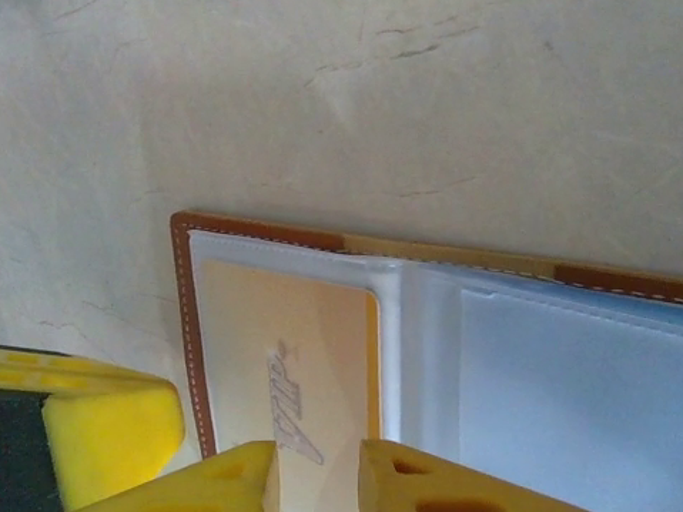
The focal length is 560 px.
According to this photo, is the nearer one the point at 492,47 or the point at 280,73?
the point at 492,47

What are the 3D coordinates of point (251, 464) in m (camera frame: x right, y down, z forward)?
(-0.013, 0.030, 0.080)

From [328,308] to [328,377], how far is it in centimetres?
1.9

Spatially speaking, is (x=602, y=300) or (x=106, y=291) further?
(x=106, y=291)

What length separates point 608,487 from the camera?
0.348ft

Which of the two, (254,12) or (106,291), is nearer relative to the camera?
(254,12)

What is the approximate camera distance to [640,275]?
0.313 ft

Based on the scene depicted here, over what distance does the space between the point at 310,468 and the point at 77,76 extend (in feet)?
0.45

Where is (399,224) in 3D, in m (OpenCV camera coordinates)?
(0.012, -0.007, 0.119)

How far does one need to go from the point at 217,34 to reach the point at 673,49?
0.09 metres

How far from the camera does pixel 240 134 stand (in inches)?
5.39

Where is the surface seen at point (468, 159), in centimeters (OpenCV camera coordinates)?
(2.4, -1.8, 10.7)

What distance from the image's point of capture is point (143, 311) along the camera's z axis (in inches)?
7.19

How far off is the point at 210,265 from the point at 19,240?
11.4 centimetres

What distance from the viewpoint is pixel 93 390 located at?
118 mm

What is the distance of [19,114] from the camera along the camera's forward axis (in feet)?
0.63

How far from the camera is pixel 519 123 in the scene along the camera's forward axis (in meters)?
0.10

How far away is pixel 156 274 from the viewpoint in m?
0.17

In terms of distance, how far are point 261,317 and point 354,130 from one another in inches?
2.26

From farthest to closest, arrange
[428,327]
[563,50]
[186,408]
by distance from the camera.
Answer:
1. [186,408]
2. [428,327]
3. [563,50]

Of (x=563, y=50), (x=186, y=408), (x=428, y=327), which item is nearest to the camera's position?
(x=563, y=50)

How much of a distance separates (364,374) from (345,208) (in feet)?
0.13

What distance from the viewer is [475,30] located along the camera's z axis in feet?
0.33
